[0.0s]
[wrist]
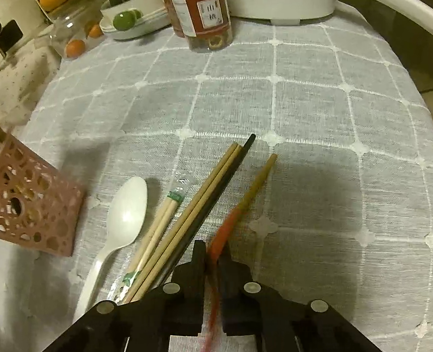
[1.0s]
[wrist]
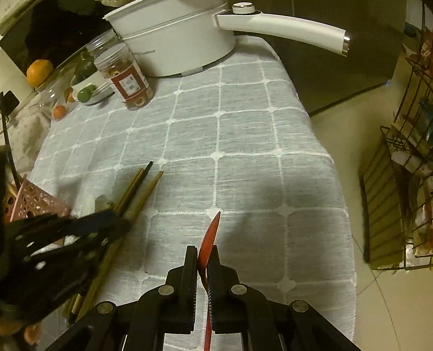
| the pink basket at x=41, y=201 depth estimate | 189 mm |
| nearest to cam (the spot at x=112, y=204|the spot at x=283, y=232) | the spot at x=283, y=232 |
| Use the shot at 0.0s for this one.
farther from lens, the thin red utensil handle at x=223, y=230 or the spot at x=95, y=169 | the spot at x=95, y=169 |
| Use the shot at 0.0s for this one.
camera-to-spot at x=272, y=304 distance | 65 mm |
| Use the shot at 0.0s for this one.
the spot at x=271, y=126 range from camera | 164 mm |
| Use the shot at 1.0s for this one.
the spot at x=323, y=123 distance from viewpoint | 609 mm |
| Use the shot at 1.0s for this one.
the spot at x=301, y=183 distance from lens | 190 mm |
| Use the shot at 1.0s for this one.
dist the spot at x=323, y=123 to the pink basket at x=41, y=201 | 774 mm |
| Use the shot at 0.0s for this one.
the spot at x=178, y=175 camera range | 161 mm |
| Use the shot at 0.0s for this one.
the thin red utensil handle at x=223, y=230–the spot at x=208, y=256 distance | 19 mm |
